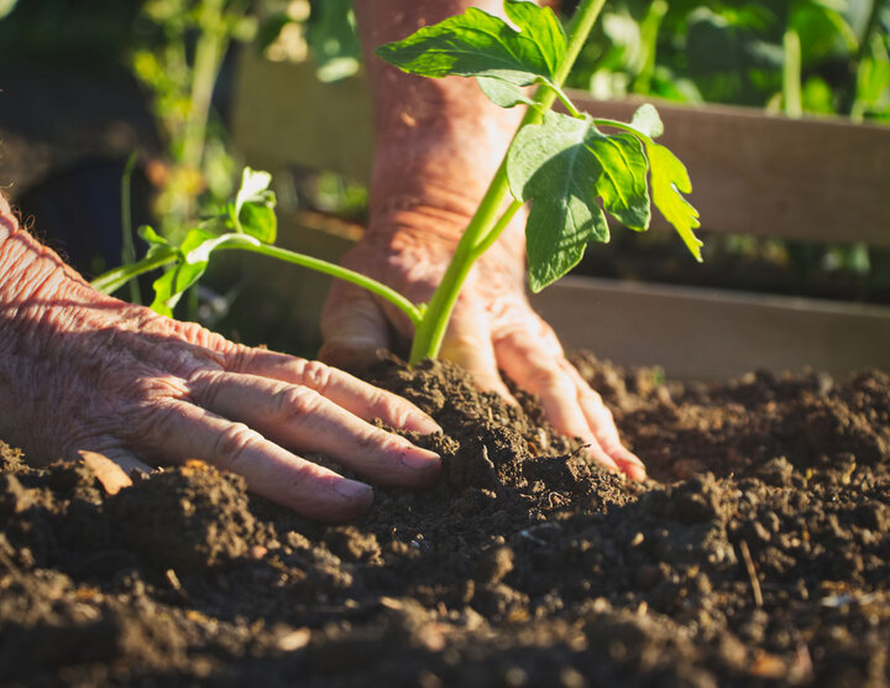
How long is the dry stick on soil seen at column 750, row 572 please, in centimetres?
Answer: 2.1
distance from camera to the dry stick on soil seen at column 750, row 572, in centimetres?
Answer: 41.6
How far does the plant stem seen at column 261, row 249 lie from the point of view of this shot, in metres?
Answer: 0.511
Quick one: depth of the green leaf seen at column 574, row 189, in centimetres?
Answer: 44.8
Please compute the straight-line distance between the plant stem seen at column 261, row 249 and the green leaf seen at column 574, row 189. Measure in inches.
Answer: 5.1
